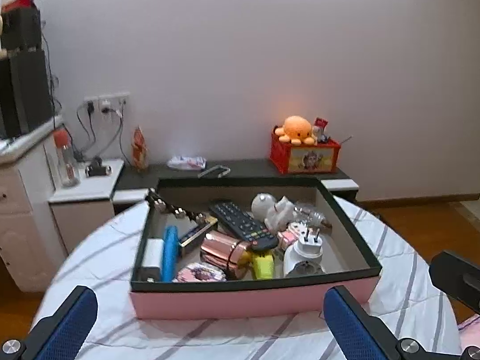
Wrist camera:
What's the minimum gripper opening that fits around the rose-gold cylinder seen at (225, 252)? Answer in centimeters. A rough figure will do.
I'd estimate 4 cm.
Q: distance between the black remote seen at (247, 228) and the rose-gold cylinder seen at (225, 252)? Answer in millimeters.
Estimated: 76 mm.
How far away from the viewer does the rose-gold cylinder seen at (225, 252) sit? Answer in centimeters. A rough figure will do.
32 cm or so.
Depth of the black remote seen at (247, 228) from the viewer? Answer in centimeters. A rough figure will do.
About 38 cm.
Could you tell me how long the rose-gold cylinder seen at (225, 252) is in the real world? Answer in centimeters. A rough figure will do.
I make the rose-gold cylinder seen at (225, 252) about 6 cm.
